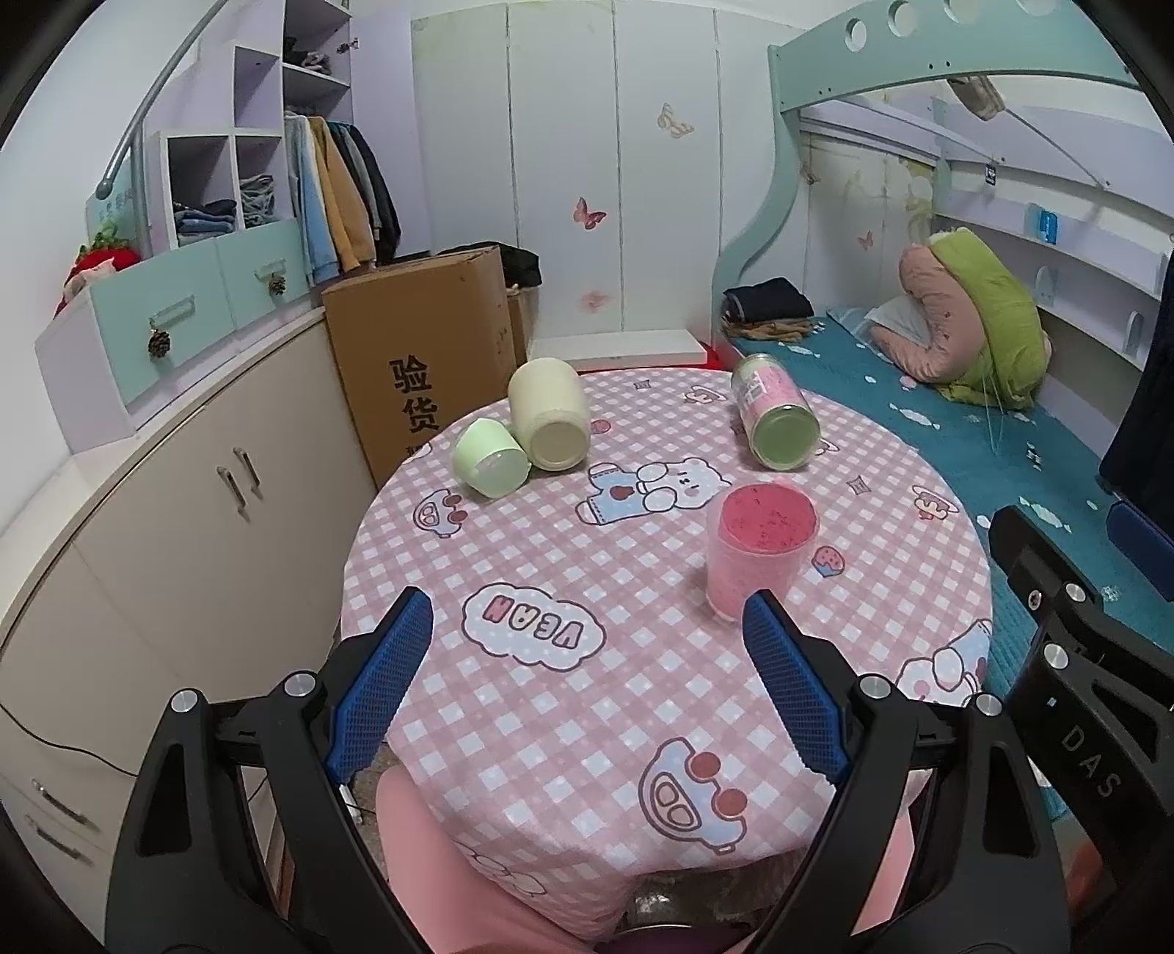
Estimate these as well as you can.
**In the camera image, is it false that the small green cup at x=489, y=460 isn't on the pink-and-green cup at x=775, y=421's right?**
no

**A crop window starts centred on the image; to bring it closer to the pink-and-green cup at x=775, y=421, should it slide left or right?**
right

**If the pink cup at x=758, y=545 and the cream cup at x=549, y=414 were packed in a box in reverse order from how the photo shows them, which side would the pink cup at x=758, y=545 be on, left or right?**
left

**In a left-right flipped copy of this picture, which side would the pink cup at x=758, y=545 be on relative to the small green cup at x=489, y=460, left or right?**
left

